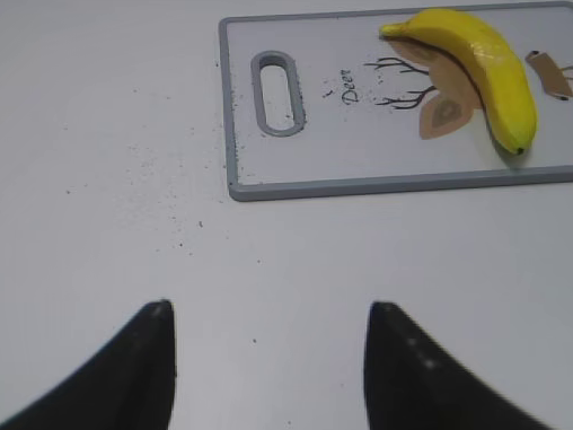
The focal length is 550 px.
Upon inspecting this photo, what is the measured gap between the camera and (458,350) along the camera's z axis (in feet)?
1.153

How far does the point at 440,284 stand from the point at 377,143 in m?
0.128

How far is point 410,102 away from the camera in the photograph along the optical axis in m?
0.476

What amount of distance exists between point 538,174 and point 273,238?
0.675 ft

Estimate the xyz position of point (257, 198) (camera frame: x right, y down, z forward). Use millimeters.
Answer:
(-22, -13, 419)

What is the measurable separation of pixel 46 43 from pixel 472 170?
1.360 feet

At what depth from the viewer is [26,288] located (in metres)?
0.374

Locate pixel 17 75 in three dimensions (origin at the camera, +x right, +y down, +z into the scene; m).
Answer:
(-0.252, -0.131, 0.507)

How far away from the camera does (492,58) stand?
462 millimetres

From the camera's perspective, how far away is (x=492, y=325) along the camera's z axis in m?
0.362

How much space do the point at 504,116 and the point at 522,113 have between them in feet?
0.043

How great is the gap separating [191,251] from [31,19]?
342 mm

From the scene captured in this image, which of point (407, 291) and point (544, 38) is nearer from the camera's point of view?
point (407, 291)

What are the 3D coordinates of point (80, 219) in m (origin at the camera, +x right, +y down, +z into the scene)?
(-0.154, 0.003, 0.408)

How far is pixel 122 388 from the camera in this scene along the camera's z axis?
0.082 metres

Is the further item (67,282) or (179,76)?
(179,76)

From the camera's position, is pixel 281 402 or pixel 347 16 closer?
pixel 281 402

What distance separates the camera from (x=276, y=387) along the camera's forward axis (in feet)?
1.103

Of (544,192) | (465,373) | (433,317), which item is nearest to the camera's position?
(465,373)

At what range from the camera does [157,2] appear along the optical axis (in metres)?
0.576

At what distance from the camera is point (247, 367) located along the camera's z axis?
34.3 centimetres

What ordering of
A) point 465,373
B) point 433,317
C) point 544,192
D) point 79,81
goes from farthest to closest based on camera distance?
1. point 79,81
2. point 544,192
3. point 433,317
4. point 465,373

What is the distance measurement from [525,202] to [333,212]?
0.464 ft
